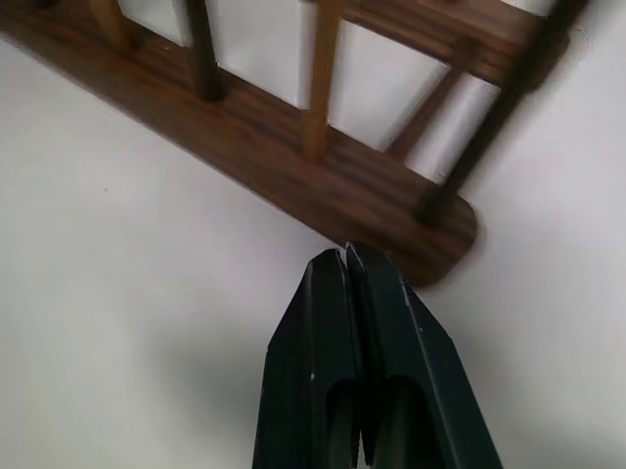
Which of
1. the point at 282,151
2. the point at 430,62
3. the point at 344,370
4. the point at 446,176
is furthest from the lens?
the point at 430,62

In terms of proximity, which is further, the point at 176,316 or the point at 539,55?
the point at 176,316

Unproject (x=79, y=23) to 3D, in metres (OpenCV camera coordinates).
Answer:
(-0.091, -0.084, 0.152)

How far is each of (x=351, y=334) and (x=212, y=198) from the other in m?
0.085

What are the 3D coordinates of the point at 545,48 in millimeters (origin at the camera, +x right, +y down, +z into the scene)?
(41, -32, 65)

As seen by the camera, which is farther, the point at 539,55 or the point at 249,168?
the point at 249,168

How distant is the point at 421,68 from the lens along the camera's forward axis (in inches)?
6.58

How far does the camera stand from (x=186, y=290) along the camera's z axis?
119 mm

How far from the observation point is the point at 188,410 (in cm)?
10.2

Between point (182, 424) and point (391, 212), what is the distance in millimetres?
83

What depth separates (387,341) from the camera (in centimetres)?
6.1

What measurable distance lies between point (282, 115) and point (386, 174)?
0.041 meters

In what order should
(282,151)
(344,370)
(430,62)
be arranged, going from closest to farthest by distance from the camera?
(344,370), (282,151), (430,62)

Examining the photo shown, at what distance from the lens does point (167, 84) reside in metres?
0.139

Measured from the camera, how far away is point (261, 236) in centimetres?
12.9

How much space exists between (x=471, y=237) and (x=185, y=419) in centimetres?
9.4

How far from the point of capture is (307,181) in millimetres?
121

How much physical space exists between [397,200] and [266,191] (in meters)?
0.042

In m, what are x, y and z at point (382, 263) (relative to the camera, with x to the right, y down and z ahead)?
(0.015, 0.006, 0.079)

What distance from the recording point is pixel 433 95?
0.160m

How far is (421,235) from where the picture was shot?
0.366ft

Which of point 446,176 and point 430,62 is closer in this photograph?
point 446,176

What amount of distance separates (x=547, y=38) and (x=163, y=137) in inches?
4.95
